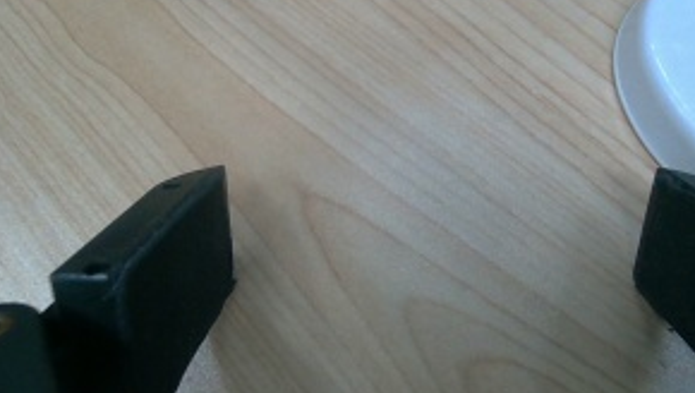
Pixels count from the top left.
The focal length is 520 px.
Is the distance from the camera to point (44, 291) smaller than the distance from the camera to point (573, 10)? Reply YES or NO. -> YES
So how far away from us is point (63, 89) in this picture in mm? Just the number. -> 127
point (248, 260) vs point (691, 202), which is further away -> point (248, 260)
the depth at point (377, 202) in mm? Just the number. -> 108
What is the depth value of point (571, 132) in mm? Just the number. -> 112
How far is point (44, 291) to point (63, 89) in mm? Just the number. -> 49
